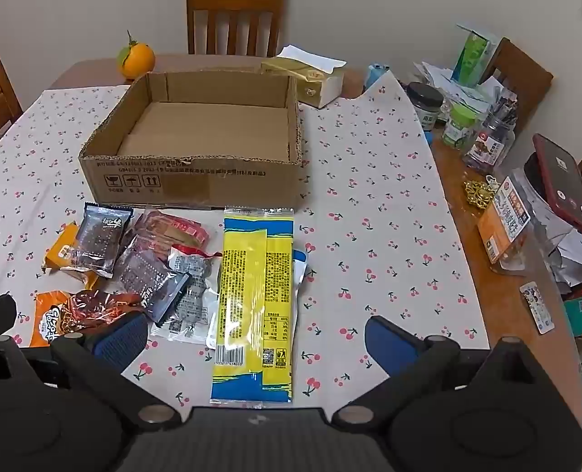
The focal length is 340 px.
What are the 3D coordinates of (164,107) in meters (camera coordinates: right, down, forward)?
(-0.209, -0.218, 0.512)

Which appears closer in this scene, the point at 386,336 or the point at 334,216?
the point at 386,336

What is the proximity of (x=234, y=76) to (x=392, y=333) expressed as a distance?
506 mm

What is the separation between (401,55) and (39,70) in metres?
1.751

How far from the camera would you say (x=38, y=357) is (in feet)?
0.228

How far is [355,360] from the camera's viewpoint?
303mm

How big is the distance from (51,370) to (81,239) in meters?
0.274

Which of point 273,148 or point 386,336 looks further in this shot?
point 273,148

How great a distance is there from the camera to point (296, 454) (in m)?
0.046

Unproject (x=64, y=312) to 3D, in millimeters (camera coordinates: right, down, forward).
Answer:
(-215, 74, 265)

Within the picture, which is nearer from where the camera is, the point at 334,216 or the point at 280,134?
the point at 334,216

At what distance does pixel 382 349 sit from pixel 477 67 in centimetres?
135.3

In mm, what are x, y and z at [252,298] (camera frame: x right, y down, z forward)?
(-34, 55, 291)

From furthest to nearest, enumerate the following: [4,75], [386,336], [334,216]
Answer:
[4,75]
[334,216]
[386,336]

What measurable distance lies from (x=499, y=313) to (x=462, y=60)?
1092 mm

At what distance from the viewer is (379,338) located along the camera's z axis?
0.383ft

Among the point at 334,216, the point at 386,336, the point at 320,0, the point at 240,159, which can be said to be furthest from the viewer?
the point at 320,0

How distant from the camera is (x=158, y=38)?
1194 millimetres

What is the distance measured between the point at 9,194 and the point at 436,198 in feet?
2.087

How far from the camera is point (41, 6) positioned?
0.940 meters

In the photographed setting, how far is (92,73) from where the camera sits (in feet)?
2.016

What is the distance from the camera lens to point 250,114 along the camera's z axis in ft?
1.727

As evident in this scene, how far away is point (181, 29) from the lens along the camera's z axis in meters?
1.176
